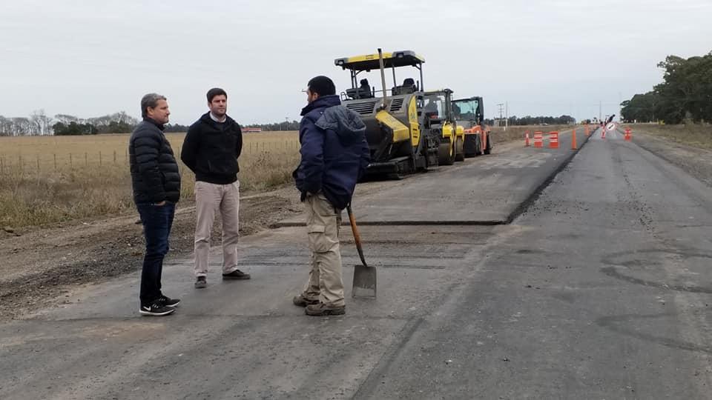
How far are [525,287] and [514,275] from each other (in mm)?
457

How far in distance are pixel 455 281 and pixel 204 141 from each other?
278cm

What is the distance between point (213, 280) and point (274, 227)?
3425 millimetres

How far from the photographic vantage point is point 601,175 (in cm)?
1633

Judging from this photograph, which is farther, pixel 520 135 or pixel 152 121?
pixel 520 135

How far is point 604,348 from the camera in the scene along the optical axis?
13.6ft

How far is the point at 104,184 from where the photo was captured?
18.5m

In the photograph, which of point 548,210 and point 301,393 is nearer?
point 301,393

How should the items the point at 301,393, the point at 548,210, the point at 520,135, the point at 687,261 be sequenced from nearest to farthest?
the point at 301,393, the point at 687,261, the point at 548,210, the point at 520,135

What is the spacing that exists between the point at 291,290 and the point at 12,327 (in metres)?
2.35

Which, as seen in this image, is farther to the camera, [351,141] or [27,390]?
[351,141]

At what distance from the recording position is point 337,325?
479 centimetres

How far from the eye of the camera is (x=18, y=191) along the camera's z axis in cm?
1379

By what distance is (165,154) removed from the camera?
206 inches

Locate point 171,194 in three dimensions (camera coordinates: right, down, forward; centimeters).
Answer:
(-156, -5, 527)

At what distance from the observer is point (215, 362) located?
4.08 m

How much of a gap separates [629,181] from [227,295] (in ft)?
39.6

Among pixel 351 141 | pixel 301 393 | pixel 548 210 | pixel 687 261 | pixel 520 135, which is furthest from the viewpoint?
pixel 520 135

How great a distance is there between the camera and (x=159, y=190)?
16.9 feet

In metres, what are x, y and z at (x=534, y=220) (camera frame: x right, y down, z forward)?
(2.75, 0.31, 9.57)

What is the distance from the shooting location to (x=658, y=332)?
176 inches

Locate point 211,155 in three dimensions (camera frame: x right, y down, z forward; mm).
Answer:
(-1413, -430, 6055)

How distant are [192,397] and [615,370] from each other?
2531mm
